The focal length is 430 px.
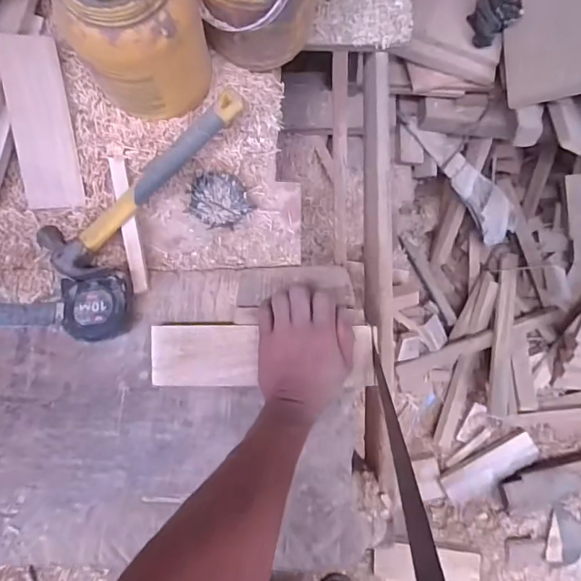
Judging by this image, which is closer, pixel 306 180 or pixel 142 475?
pixel 142 475

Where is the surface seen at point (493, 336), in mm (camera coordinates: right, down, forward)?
(508, 111, 1123)

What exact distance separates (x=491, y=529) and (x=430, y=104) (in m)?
1.060

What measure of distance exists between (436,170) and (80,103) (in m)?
0.759

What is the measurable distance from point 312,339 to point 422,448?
81.0 centimetres

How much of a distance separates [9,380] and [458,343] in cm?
96.3

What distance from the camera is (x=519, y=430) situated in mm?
1169

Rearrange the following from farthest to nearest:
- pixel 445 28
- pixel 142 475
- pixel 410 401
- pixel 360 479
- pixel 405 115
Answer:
1. pixel 410 401
2. pixel 405 115
3. pixel 445 28
4. pixel 360 479
5. pixel 142 475

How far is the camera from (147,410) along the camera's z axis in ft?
1.802

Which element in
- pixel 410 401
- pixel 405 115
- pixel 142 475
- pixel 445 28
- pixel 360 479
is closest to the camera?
pixel 142 475

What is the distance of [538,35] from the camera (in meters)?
0.747

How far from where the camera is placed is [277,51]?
587 mm

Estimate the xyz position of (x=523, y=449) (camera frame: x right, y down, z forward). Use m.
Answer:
(0.588, 0.396, 1.163)

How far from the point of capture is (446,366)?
1130mm

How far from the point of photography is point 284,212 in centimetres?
61.5

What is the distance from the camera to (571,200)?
1054mm

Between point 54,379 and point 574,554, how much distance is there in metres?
1.302

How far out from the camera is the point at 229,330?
54.4cm

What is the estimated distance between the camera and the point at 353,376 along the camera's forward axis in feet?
1.798

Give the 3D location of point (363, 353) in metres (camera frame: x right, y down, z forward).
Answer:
(0.089, 0.076, 0.547)

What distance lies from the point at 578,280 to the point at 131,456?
1.229 m

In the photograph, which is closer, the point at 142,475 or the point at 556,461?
the point at 142,475

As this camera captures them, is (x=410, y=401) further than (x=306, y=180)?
Yes
